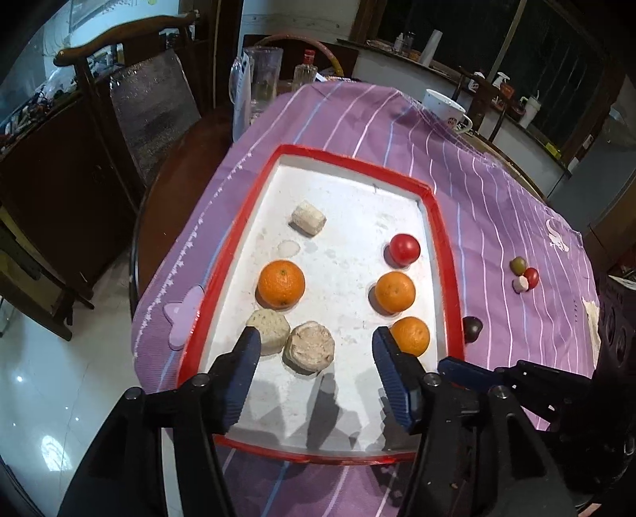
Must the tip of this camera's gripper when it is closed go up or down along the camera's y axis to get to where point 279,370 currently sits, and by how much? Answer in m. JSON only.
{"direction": "down", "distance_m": 0.039}

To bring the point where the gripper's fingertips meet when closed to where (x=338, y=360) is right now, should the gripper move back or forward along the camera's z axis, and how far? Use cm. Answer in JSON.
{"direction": "forward", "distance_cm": 4.6}

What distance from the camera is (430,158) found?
37.7 centimetres

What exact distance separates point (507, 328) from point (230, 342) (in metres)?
0.302

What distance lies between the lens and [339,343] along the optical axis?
183mm

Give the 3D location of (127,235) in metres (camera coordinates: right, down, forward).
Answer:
(-0.928, -0.158, 0.923)

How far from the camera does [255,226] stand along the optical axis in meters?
0.226

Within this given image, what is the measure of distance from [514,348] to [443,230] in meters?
0.174

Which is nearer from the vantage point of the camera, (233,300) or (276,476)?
(276,476)

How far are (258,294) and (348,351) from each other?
0.278 feet

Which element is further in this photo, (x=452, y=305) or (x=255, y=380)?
(x=452, y=305)

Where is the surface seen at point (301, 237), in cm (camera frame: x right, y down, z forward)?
(-1.4, -2.8, 22.9)

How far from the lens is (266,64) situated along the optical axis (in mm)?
334

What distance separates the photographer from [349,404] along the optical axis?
159mm

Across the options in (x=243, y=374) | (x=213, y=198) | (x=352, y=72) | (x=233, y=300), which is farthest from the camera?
(x=352, y=72)

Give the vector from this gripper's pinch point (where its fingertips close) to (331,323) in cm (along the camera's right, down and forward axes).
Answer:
(1.2, 1.0, 6.0)

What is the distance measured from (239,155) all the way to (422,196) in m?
0.239

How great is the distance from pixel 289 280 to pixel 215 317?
0.062 meters

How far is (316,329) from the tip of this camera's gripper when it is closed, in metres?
0.028

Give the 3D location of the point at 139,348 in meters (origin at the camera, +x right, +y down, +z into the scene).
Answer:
(-0.162, 0.074, 0.171)

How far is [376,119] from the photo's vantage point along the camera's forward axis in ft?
1.216

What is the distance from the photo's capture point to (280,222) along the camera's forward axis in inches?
9.25

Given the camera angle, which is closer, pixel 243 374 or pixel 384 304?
pixel 243 374

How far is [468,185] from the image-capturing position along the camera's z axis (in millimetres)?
368

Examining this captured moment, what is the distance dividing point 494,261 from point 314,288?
0.864 feet

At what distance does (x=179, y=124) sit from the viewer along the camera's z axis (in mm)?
472

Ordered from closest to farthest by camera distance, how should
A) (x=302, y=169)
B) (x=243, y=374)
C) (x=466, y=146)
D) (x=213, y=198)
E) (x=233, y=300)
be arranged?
(x=243, y=374) < (x=233, y=300) < (x=213, y=198) < (x=302, y=169) < (x=466, y=146)
